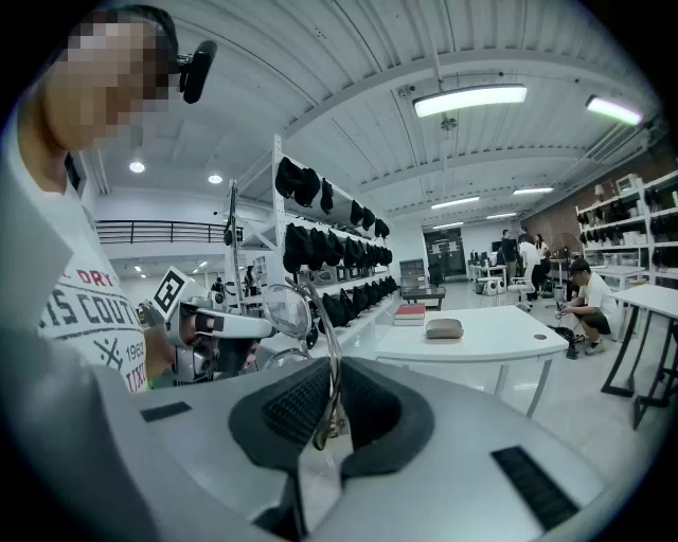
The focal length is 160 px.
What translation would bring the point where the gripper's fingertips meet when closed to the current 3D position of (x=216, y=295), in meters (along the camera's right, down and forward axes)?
(-0.216, -0.015, 0.141)

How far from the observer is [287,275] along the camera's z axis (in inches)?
30.25

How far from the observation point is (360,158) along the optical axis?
2235 mm

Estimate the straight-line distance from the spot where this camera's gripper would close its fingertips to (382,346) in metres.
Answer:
0.655

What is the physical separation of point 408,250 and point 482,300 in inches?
107.27

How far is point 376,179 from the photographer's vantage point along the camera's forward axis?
113.70 inches

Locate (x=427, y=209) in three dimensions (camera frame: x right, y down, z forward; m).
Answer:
(2.601, -1.952, 4.188)

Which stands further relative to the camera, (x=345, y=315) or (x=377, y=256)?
(x=377, y=256)

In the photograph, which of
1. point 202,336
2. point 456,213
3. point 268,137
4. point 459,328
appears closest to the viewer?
point 202,336

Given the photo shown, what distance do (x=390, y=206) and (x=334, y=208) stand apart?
3458mm

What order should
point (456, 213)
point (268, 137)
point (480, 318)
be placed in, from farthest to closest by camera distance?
point (456, 213) > point (268, 137) > point (480, 318)

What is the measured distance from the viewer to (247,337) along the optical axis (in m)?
0.190

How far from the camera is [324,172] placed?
2.494 meters

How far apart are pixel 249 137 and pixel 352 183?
2.076m

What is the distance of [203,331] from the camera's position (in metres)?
0.180

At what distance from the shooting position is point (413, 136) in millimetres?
1732

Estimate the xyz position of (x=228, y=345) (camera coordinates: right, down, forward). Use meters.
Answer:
(-0.167, 0.107, 0.200)

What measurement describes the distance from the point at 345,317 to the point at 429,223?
17.429 feet

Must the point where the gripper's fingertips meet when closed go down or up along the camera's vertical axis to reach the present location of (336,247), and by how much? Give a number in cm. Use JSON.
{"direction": "up", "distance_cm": 24.5}

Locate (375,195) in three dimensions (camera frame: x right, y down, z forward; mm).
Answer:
(884, -1960, 3638)

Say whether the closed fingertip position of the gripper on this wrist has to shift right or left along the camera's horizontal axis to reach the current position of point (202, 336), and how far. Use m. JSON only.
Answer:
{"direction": "left", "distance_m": 0.193}

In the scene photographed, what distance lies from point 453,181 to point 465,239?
244.4 cm

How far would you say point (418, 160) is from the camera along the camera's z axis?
2.312m

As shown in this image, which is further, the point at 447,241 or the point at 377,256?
the point at 447,241

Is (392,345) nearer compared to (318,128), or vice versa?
(392,345)

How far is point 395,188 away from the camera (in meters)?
3.378

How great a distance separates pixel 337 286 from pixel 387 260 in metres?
1.266
